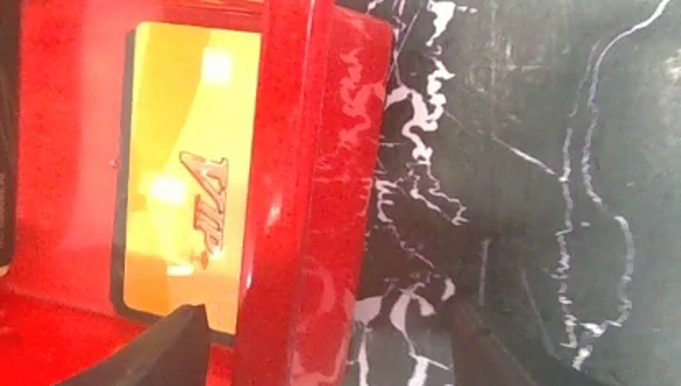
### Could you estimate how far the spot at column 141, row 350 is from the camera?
11.2 cm

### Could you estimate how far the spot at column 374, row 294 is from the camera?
19.9 cm

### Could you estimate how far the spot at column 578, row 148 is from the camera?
17.6 cm

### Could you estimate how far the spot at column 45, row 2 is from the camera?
21.8 cm

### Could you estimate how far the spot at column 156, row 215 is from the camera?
21.0 cm

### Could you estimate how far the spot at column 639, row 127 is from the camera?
17.1 cm

